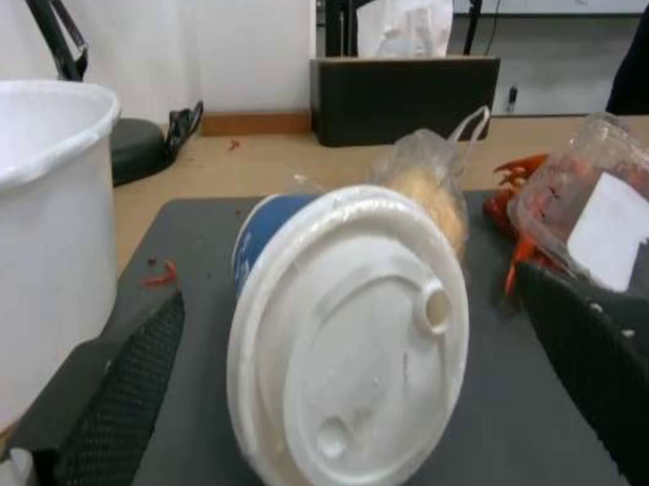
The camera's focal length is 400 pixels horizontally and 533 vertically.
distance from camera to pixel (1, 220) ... 15 centimeters.
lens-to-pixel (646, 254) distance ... 25 centimeters.
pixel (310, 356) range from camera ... 12 centimeters.
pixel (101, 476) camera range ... 8 centimeters.
